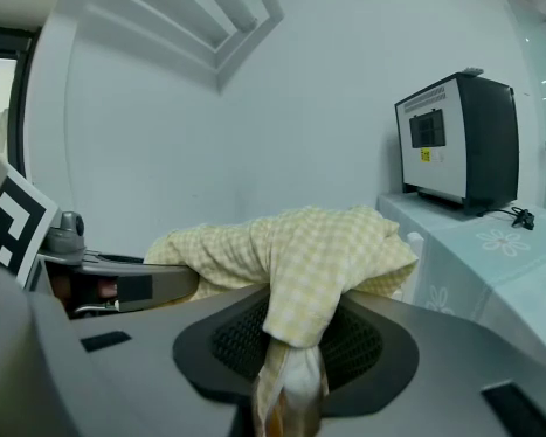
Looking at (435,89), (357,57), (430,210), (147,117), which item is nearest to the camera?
(435,89)

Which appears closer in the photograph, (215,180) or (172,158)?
(172,158)

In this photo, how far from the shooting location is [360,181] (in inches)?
37.35

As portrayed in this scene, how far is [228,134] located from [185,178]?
1.566 feet

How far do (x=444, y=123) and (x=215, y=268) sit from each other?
2.487 ft

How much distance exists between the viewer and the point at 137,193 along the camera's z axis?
62.3 cm

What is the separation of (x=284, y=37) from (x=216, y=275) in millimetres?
1341

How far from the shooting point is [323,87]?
32.68 inches

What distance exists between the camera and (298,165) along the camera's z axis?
104.2 cm

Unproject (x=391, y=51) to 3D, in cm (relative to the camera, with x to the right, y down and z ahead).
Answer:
(66.0, -96.4, 61.5)

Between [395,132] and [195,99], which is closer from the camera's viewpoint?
[395,132]

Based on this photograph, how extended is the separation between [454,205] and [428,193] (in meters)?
0.126

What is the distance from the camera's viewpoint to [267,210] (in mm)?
1215

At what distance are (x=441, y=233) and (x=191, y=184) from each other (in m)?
1.070

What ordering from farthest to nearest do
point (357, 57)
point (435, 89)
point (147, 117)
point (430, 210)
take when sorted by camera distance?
point (357, 57) > point (147, 117) > point (430, 210) > point (435, 89)

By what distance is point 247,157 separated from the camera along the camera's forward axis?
1.130m

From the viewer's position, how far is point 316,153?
0.982 m

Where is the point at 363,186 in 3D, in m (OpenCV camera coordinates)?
(0.536, -0.187, 0.953)

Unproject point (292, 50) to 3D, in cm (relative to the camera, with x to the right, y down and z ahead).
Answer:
(9.0, -102.3, 80.0)

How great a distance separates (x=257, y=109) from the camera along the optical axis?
0.998 meters

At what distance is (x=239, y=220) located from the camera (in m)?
1.233

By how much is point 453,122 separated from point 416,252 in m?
0.487

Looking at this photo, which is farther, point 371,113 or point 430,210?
point 371,113
